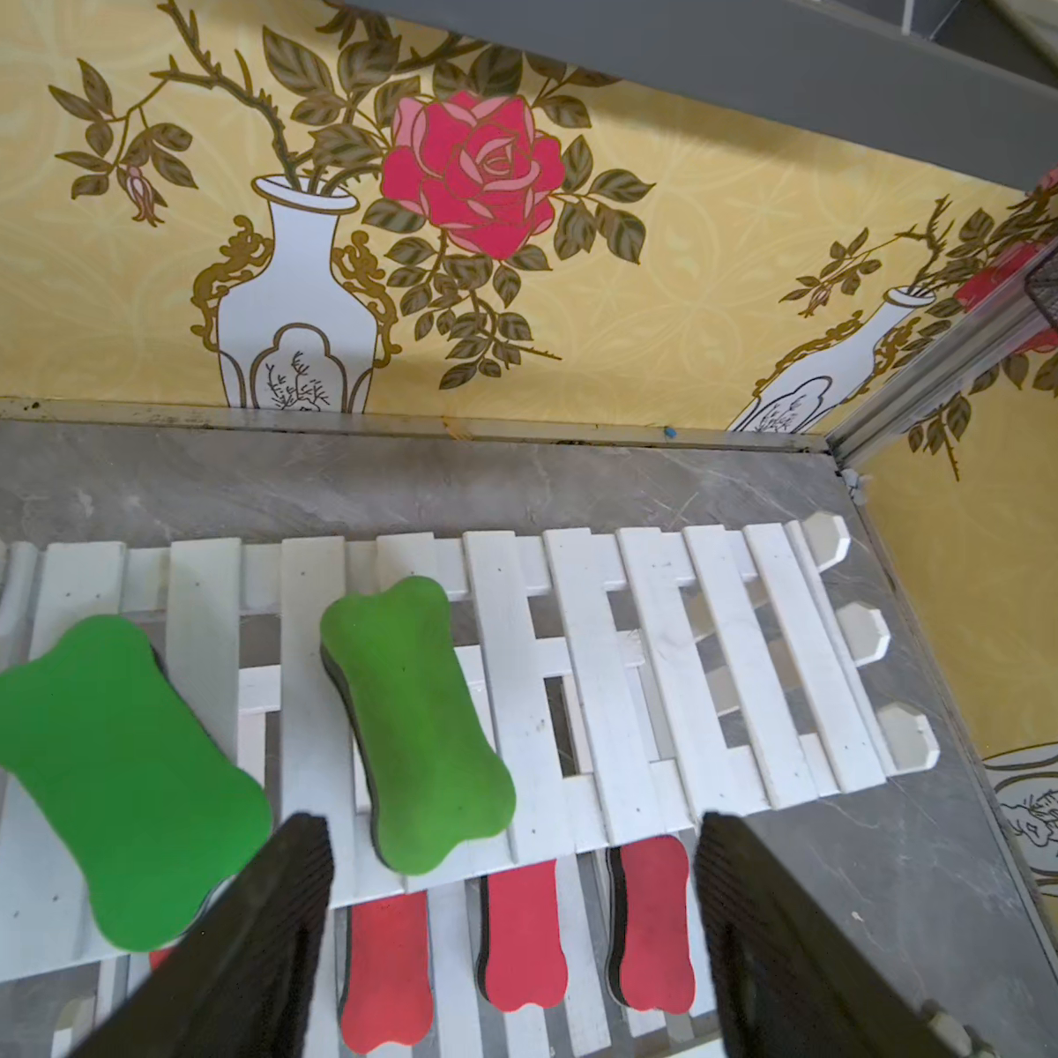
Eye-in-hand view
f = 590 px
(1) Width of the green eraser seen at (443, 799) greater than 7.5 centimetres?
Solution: No
